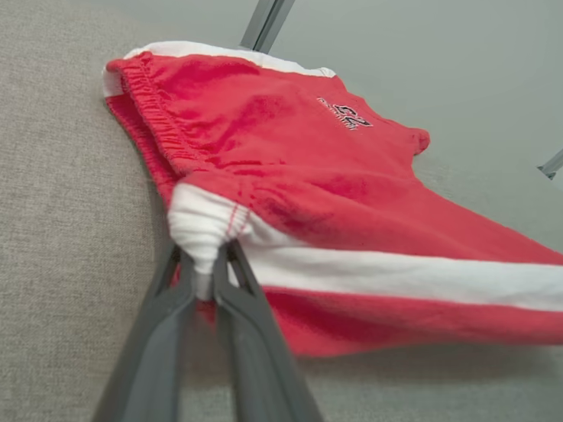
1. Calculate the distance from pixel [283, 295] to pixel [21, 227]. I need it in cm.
11.6 cm
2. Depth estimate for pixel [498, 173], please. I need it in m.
0.490 m
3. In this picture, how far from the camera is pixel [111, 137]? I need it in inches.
8.1 in
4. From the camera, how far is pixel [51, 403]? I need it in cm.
11.8 cm
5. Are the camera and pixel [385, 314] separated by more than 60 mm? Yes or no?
yes
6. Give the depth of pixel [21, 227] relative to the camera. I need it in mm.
145 mm
